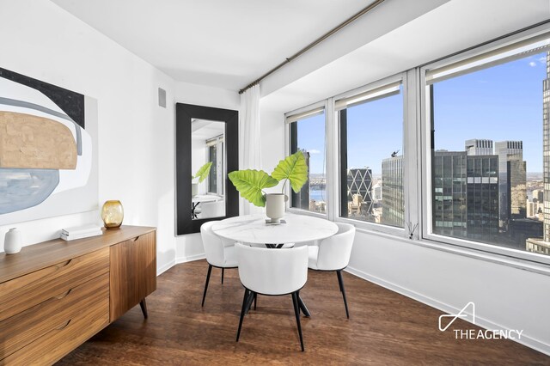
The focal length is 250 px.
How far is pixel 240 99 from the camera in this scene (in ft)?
13.2

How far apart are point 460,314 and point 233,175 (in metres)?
2.38

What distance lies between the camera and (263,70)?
10.6 feet

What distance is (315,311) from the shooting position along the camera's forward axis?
7.41 feet

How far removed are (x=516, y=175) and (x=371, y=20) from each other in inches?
68.4

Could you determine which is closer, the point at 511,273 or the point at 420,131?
the point at 511,273

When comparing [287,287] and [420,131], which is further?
[420,131]

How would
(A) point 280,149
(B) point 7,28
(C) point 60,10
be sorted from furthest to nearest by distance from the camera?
(A) point 280,149 → (C) point 60,10 → (B) point 7,28

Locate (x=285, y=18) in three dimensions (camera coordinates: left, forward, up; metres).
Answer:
(-0.09, 2.16, 1.43)

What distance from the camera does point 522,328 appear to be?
183 cm

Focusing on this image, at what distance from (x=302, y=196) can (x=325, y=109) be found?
1490 mm

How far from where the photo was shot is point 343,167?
11.7 ft

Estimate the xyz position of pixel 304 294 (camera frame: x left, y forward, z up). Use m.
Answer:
(-0.31, 2.60, -1.16)

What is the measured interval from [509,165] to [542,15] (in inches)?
42.0

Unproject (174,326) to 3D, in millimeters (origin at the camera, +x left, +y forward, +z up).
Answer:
(830, 2055, -1177)

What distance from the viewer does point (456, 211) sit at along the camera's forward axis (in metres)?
2.40

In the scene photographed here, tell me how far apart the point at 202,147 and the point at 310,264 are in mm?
2424

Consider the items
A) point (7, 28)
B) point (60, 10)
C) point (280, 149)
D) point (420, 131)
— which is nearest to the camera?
point (7, 28)

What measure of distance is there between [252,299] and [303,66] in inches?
96.7

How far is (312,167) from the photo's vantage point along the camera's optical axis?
410cm

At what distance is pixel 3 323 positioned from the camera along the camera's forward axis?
3.91ft

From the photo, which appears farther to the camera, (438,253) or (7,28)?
(438,253)

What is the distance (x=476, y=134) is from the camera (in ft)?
7.40
